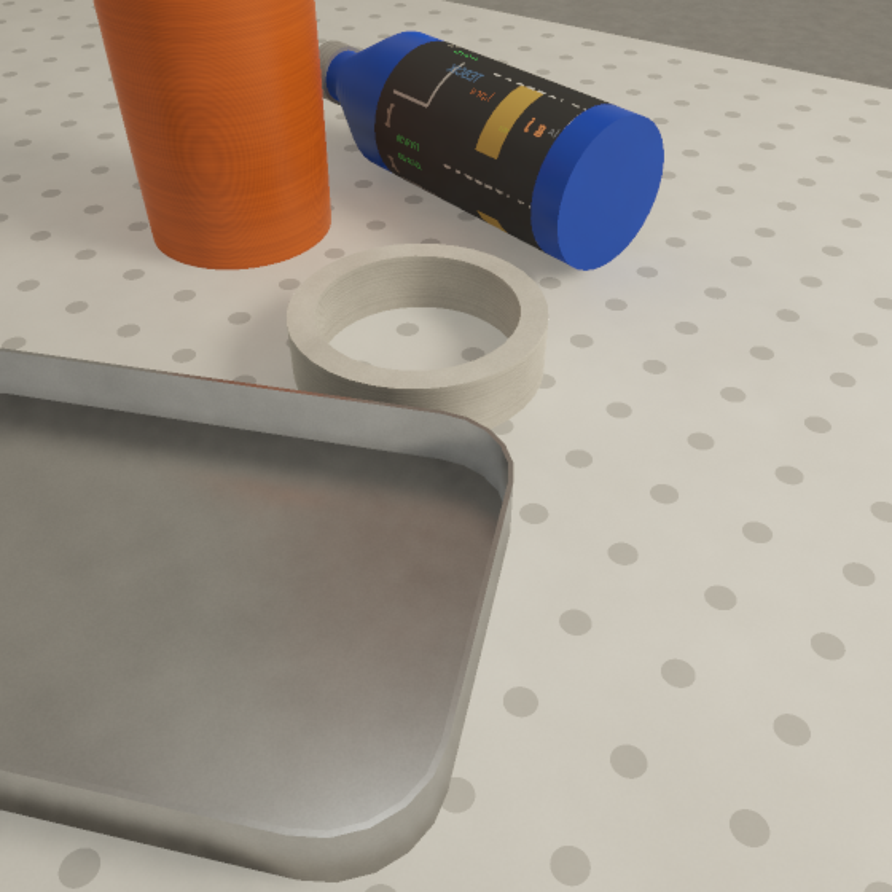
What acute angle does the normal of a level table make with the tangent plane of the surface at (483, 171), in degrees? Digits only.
10
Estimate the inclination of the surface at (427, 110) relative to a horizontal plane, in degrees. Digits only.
57
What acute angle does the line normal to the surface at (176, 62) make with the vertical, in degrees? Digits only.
90
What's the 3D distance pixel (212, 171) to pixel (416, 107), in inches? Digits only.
4
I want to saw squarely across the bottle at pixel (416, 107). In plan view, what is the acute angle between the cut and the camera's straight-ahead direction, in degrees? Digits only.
48
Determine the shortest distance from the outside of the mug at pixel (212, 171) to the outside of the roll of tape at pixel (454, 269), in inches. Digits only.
2
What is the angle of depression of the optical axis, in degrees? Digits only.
42
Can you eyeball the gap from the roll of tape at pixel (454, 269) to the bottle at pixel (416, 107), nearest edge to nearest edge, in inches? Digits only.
1
